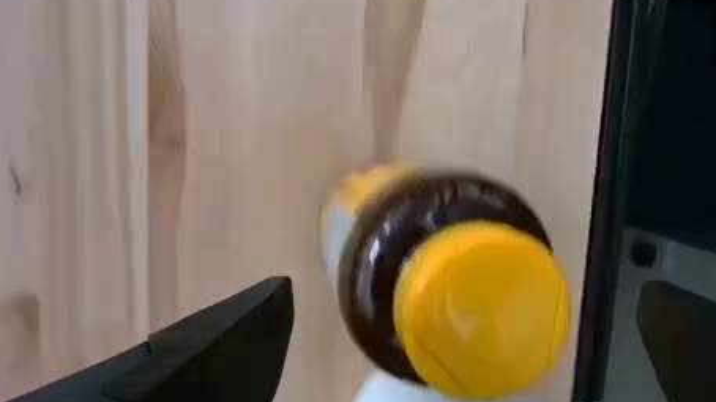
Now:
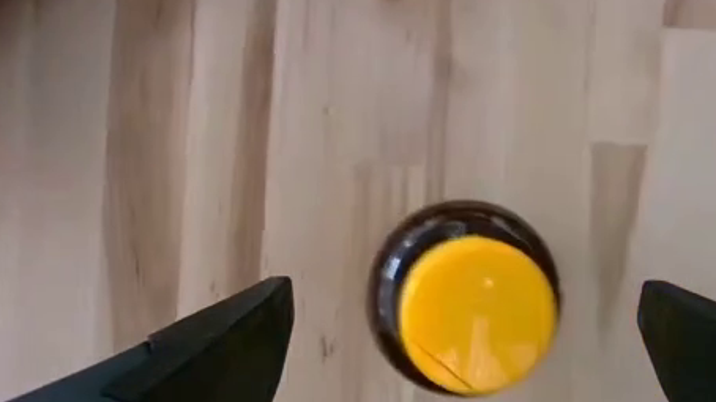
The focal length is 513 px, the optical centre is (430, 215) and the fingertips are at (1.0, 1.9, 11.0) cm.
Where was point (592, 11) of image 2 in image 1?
out of view
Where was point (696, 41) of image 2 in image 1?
out of view
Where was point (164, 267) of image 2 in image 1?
out of view
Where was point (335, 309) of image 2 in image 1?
[27, 132]
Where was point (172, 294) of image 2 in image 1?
out of view
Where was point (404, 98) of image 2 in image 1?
out of view
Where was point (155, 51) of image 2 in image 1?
out of view
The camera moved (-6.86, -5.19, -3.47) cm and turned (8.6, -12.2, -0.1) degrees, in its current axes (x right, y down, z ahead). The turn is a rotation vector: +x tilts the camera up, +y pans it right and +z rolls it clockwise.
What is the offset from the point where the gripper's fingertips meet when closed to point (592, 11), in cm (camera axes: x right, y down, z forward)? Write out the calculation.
In image 1: out of view, so can't triangulate
Depth by eye ≈ 29.2 cm
Right of the camera = (x - centre x) · depth / focal length = (592 - 430) · 29.2 / 513 = 9.2 cm
Down from the camera = (y - centre y) · depth / focal length = (11 - 215) · 29.2 / 513 = -11.6 cm
From the fingertips = (right, down, depth) - fingertips = (9.2, -11.6, 29.2) - (1.0, 1.9, 11.0) = (8.2, -13.5, 18.2) cm
Between the fingers? no
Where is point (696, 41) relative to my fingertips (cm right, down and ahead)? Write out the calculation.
In image 1: out of view, so can't triangulate
Depth by eye ≈ 29.6 cm
Right of the camera ≈ 15.5 cm
Down from the camera ≈ -10.2 cm
From the fingertips = (right, down, depth) - fingertips = (15.5, -10.2, 29.6) - (1.0, 1.9, 11.0) = (14.5, -12.1, 18.6) cm
Between the fingers? no
